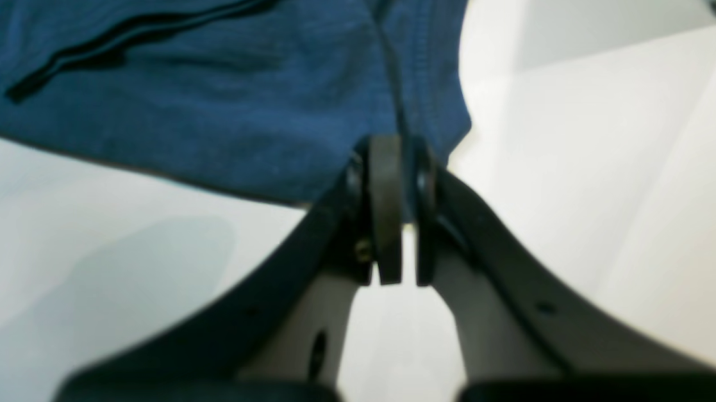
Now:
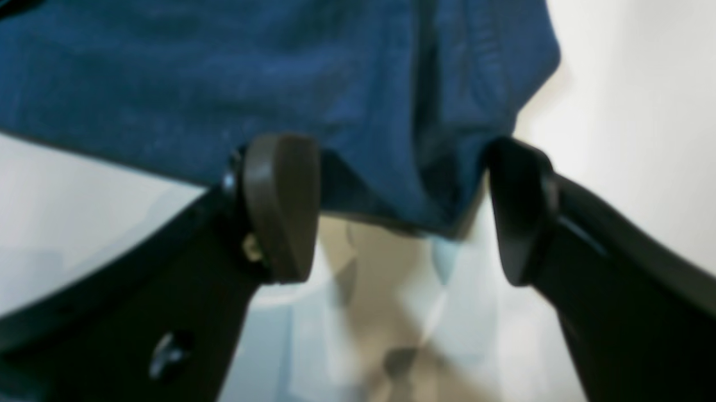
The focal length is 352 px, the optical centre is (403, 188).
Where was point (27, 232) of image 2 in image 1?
[92, 233]
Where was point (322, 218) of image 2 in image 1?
hidden
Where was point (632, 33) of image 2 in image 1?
[513, 108]
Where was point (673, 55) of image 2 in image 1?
[537, 121]
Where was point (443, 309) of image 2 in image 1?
[404, 283]
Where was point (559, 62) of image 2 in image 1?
[471, 126]
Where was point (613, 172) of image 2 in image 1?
[507, 191]
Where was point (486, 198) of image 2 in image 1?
hidden
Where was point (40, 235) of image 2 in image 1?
[102, 235]
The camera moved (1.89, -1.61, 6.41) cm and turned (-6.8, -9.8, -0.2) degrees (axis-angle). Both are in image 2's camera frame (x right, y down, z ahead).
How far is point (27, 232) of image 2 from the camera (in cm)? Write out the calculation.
In image 1: (92, 233)
Lens distortion: small
Without the rotation = (92, 233) rotated by (6.8, 9.8, 0.2) degrees = (188, 187)
Shift in x = 188 - 27 = 161 px
Pixels from centre = 188 - 403 = -215 px
Depth = (focal length * move right - pixels from centre * move ahead) / shift = (352 * 1.89 - (-215) * 6.41) / 161 = (665.28 - (-1378.15)) / 161 = 2043.43 / 161 = 12.7 cm
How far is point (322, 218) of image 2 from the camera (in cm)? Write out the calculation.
In image 1: hidden, so can't triangulate
Depth ≈ 12.7 cm
